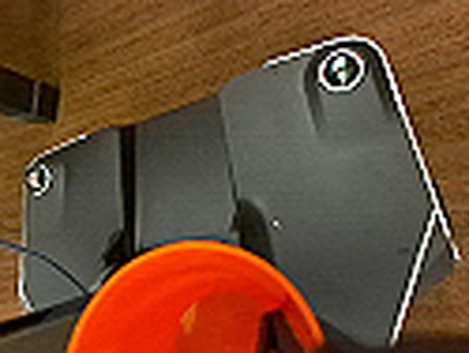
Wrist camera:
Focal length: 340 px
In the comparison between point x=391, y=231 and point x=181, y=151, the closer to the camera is point x=391, y=231.
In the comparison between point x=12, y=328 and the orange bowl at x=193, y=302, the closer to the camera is the orange bowl at x=193, y=302.
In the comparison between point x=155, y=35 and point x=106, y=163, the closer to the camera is point x=106, y=163.
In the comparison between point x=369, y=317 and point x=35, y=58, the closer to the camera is point x=369, y=317.
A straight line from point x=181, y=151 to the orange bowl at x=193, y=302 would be 42.3cm long.
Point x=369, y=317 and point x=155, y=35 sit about 69.8cm from each other.
